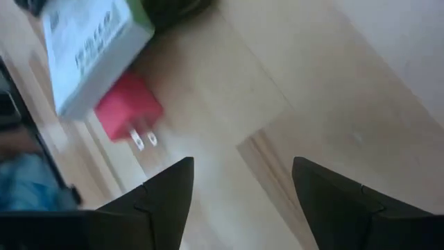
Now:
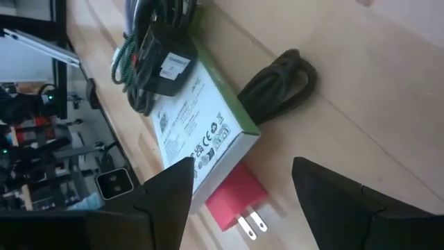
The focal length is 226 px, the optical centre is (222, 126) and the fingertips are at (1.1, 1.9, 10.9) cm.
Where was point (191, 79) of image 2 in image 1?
out of view
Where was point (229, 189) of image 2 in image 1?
[121, 95]
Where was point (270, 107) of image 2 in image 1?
[171, 7]
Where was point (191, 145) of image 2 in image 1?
[81, 41]
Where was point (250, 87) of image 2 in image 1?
out of view
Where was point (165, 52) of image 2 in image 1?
out of view
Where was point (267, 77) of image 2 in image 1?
out of view
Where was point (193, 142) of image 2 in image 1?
[84, 37]
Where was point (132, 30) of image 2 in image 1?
out of view
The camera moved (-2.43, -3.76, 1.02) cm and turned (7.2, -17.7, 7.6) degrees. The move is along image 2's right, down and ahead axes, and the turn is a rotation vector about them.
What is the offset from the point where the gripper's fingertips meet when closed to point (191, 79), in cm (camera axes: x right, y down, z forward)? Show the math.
Match in image 1: out of view, so can't triangulate
Depth by eye ≈ 16.4 cm
Right of the camera = (x − centre x) × depth / focal length = (191 − 222) × 16.4 / 226 = -2.2 cm
Down from the camera = (y − centre y) × depth / focal length = (79 − 126) × 16.4 / 226 = -3.4 cm
From the fingertips = (right, down, depth) − fingertips = (-2.2, -3.4, 16.4) − (1.1, 1.9, 10.9) = (-3.3, -5.3, 5.5) cm
Between the fingers? no
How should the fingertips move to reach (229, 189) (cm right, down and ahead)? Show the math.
Match in image 1: (121, 95)
Lens distortion: small
With the camera's turn undone = (121, 95) rotated by (-7.2, 17.7, -7.6) degrees = (196, 133)
Shift in y = 133 − 189 = -56 px
Pixels from centre = 133 − 126 = 7 px
Depth = (focal length × move down − pixels from centre × move ahead) / shift = (226 × (-3.76) − 7 × 1.02) / (-56) = (-849.76 − 7.14) / (-56) = -856.9 / (-56) = 15.3 cm
Right of the camera = (x − centre x) × depth / focal length = (229 − 222) × 15.3 / 226 = 0.5 cm
Down from the camera = (y − centre y) × depth / focal length = (189 − 126) × 15.3 / 226 = 4.3 cm
From the fingertips = (right, down, depth) − fingertips = (0.5, 4.3, 15.3) − (1.1, 1.9, 10.9) = (-0.6, 2.4, 4.4) cm
Between the fingers? no
